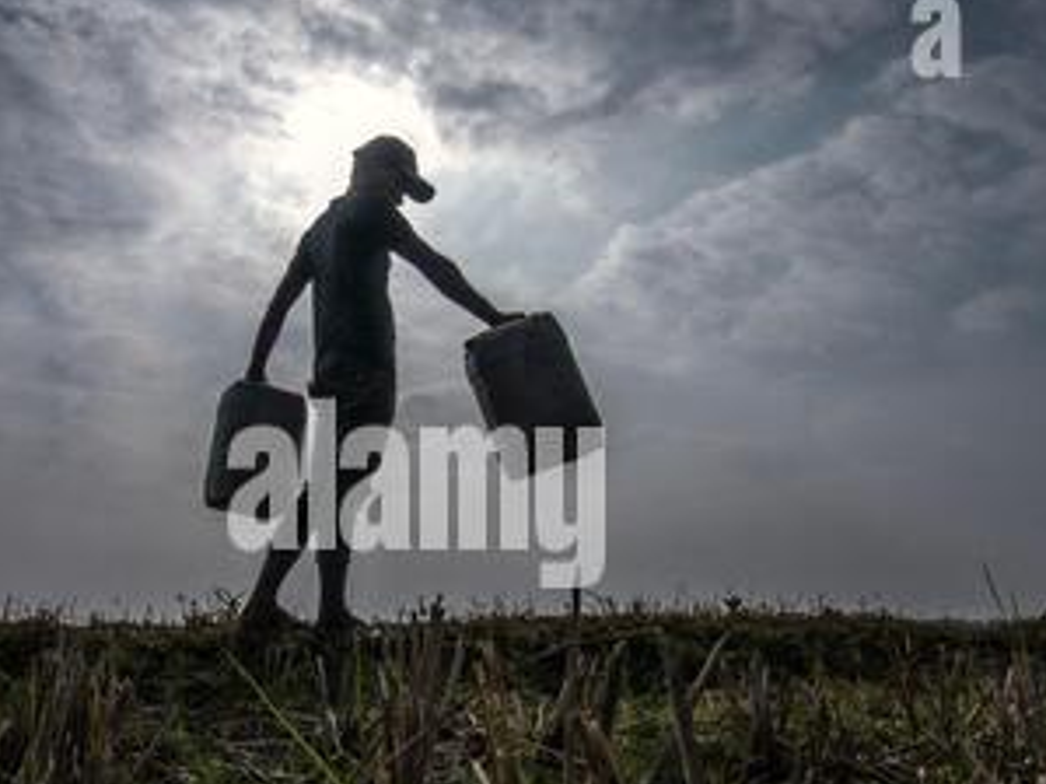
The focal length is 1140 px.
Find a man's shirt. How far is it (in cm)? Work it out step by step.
Position in the image: (351, 288)
Endpoints: (348, 383), (355, 194)
Size in pixels = √((355 - 348)² + (383 - 194)²) = 189 px
Physical size ≈ 64.3 cm
Depth = focal length × physical size / size in pixels = 1140 × 64.3 / 189 = 387.8 cm
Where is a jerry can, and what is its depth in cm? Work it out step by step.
Position in the image: (529, 383)
Endpoints: (491, 330), (578, 453)
Size in pixels = √((578 - 491)² + (453 - 330)²) = 151 px
Physical size ≈ 47.5 cm
Depth = focal length × physical size / size in pixels = 1140 × 47.5 / 151 = 358.6 cm
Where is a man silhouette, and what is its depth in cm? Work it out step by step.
Position in the image: (351, 344)
Endpoints: (292, 624), (393, 138)
Size in pixels = √((393 - 292)² + (624 - 138)²) = 496 px
Physical size ≈ 169.1 cm
Depth = focal length × physical size / size in pixels = 1140 × 169.1 / 496 = 388.7 cm
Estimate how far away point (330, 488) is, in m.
3.808
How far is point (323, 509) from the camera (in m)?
3.793
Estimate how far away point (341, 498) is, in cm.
381.0
